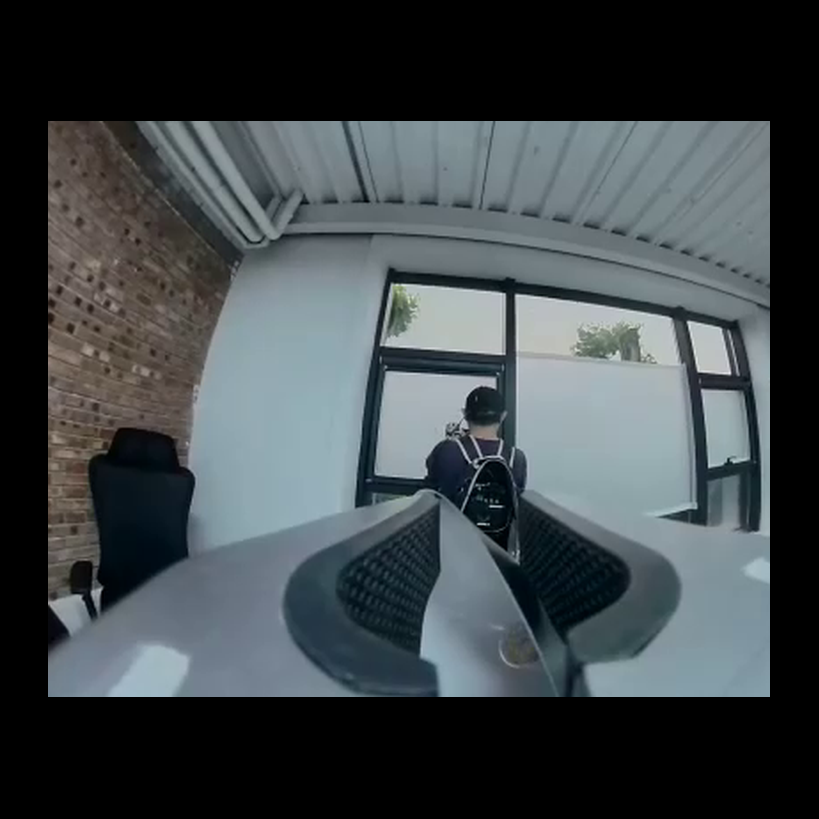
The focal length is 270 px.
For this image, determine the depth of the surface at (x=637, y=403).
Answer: approximately 5.2 ft
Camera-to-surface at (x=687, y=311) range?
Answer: approximately 5.1 ft
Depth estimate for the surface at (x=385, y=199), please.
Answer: approximately 5.1 ft
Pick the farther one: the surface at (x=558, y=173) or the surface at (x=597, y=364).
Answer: the surface at (x=597, y=364)
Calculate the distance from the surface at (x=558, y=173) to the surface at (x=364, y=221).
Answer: approximately 4.2 ft
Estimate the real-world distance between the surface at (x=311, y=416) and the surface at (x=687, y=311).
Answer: approximately 10.7 ft
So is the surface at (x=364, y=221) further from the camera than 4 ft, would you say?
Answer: yes
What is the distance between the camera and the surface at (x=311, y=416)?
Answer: approximately 5.2 ft
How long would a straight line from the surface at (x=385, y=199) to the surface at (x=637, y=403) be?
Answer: approximately 8.0 ft
